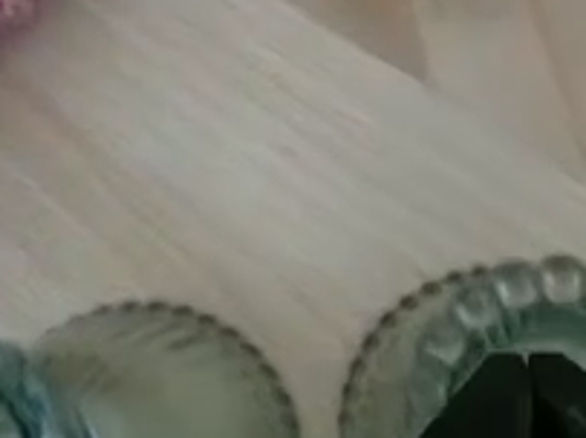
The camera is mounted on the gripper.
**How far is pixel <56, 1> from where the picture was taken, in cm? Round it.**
23 centimeters

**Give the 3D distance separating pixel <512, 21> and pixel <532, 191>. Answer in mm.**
184 millimeters

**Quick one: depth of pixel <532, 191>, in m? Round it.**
0.21 meters

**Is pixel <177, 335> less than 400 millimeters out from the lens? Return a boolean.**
True

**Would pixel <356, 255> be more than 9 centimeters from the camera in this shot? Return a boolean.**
True

